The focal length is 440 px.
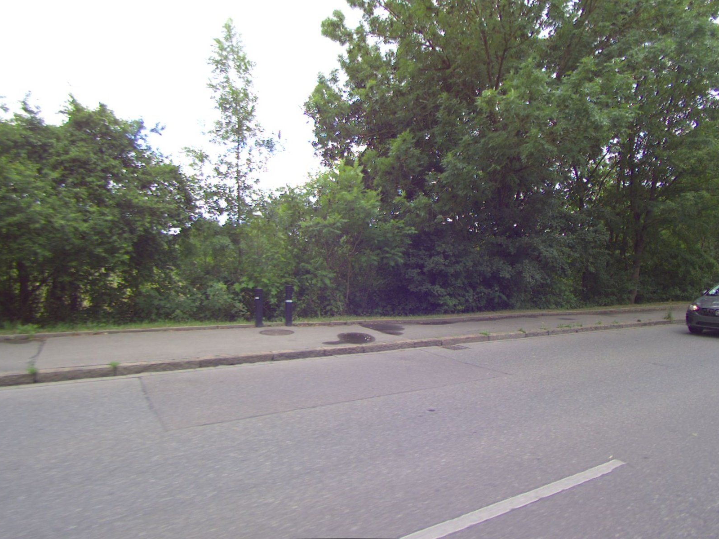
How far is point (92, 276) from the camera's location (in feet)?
30.3

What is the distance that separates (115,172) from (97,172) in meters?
0.85

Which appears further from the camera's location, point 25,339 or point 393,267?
point 393,267

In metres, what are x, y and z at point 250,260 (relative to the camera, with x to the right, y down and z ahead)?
(-2.74, -0.22, 10.97)

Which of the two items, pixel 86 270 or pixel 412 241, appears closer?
pixel 86 270

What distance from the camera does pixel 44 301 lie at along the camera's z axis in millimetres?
10024

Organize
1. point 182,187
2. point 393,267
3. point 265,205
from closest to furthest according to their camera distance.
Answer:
point 182,187 → point 265,205 → point 393,267

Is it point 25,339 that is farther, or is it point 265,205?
point 265,205

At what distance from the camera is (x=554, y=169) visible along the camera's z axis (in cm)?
1332

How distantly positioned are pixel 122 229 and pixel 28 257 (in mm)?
2021

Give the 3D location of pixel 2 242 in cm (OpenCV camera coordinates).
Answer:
(-691, -51, 840)

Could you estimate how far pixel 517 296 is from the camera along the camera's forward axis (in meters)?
16.0

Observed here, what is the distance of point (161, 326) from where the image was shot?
8650 millimetres

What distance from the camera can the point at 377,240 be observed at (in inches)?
506

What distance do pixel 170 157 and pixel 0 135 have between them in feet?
10.1

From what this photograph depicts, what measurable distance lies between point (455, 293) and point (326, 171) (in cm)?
579

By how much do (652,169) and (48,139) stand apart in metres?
24.4

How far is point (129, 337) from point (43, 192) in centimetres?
377

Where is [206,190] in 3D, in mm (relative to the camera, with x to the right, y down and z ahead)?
(-3799, -1875, 10861)

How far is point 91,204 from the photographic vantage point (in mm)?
8683

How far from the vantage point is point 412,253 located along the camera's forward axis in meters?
13.8

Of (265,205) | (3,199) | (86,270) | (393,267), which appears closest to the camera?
(3,199)

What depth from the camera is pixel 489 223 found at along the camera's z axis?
59.1ft
